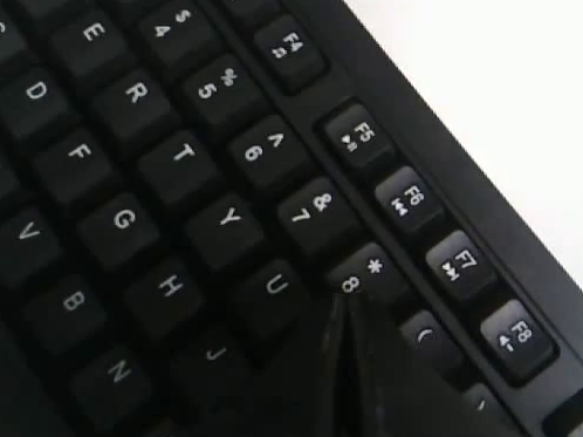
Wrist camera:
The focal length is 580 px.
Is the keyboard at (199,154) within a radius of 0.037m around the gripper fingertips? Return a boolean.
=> false
